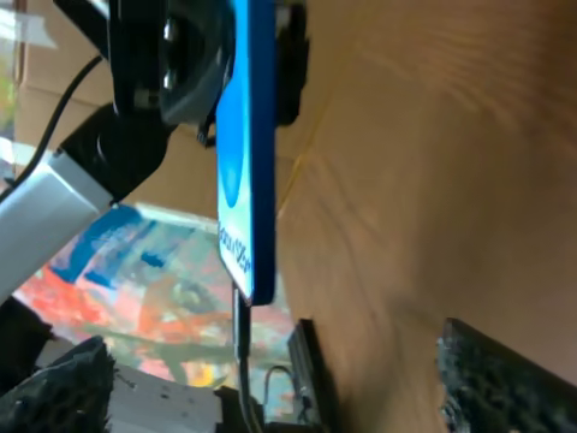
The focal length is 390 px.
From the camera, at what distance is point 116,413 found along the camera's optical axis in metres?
0.36

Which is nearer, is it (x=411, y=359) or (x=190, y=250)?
(x=411, y=359)

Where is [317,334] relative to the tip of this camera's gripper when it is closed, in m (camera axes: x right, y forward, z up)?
(0.051, 0.509, -0.147)

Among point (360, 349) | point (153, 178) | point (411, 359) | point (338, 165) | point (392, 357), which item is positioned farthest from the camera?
point (153, 178)

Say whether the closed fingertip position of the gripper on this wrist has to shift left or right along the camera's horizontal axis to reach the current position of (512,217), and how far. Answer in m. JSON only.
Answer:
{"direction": "right", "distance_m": 0.187}

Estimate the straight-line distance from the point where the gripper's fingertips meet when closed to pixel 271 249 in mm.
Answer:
31

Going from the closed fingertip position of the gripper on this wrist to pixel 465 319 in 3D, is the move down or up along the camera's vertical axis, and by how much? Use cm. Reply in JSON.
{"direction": "down", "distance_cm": 5.4}

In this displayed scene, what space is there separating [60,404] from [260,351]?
44.14 inches

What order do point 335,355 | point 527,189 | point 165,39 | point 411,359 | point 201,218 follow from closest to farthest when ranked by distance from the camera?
point 165,39 → point 527,189 → point 411,359 → point 335,355 → point 201,218

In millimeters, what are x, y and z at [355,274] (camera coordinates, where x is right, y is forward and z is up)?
(90, 540, -79)

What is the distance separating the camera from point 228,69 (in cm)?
11.6

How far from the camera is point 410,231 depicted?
1.469 feet

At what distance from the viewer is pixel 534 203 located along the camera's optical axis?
12.26 inches

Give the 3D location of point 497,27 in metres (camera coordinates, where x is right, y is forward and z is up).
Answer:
(0.205, 0.396, 0.187)

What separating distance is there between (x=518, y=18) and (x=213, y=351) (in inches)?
42.45

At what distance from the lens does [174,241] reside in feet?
3.11

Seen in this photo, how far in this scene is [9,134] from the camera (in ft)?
2.50

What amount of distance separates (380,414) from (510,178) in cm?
27.0

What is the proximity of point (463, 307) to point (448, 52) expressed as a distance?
29.2cm

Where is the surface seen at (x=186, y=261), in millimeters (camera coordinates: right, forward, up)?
(-261, 984, -115)

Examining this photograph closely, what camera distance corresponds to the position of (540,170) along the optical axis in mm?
313

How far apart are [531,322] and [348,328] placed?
264 mm

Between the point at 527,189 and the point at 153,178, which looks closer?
the point at 527,189

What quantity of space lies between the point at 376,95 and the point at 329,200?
0.607 feet

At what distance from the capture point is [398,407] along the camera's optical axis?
398mm

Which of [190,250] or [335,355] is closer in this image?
[335,355]

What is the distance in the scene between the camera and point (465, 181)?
386 mm
